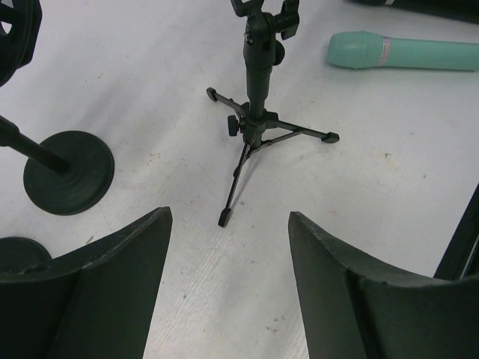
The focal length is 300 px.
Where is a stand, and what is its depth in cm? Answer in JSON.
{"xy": [69, 171], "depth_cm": 35.5}
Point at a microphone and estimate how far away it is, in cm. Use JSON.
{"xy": [360, 48], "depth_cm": 36.9}
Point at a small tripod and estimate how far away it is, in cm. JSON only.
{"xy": [263, 52], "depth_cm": 19.5}
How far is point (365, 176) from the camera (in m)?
0.358
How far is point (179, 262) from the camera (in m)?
0.335
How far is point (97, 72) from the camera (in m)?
0.418
